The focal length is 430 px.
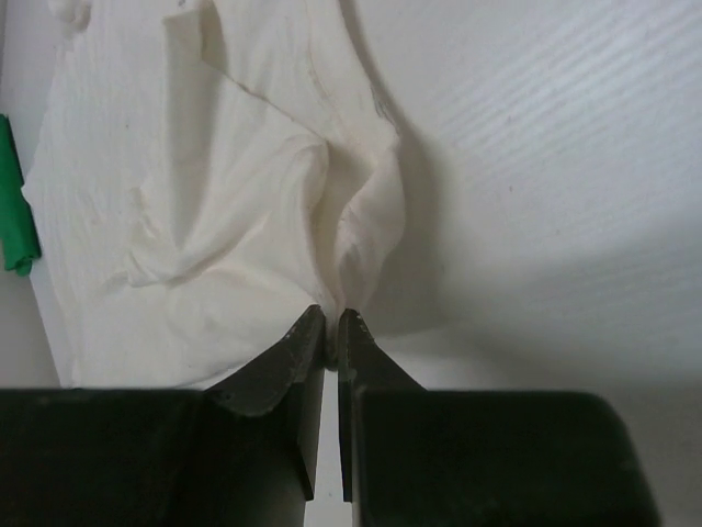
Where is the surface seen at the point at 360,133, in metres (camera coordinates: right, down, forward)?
(0.004, -0.056, 0.175)

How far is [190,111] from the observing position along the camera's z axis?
10.04 inches

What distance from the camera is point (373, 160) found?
0.567 ft

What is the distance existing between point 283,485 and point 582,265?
0.109 metres

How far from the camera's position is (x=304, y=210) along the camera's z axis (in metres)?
0.192

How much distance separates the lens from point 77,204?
1.512 ft

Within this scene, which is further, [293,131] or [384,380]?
[293,131]

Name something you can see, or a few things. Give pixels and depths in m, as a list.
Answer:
- shirt (219, 166): 0.249 m

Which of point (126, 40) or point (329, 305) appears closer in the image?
point (329, 305)

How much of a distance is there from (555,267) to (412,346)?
0.068 meters

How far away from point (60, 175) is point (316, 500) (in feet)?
1.492

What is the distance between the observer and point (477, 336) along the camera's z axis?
16.0cm

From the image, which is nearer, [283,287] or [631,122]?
[631,122]

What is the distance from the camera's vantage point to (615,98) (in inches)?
4.60

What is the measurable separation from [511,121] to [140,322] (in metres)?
0.347

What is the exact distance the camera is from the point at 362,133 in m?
0.175

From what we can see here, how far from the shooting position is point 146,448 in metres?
0.032

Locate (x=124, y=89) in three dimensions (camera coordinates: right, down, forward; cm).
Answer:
(-17.4, -13.8, 32.6)
